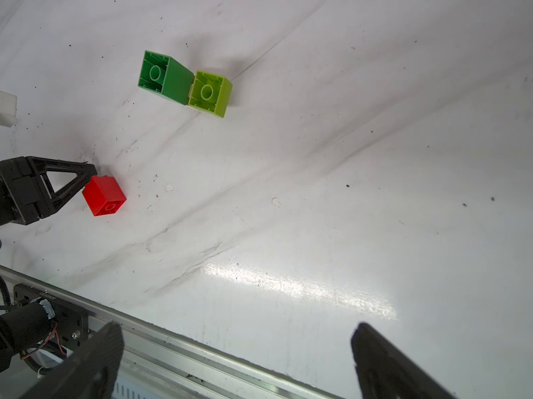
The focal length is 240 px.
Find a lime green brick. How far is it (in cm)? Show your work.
Position in the image: (211, 89)
Edge pixels: (192, 87), (229, 99)
Size in the image = √((229 - 192)² + (99 - 87)²) = 39 px
Physical size ≈ 3.8 cm
Depth = focal length × physical size / size in the image = 240 × 3.8 / 39 = 23.4 cm
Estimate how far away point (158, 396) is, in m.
0.335
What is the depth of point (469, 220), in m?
0.189
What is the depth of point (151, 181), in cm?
31.2
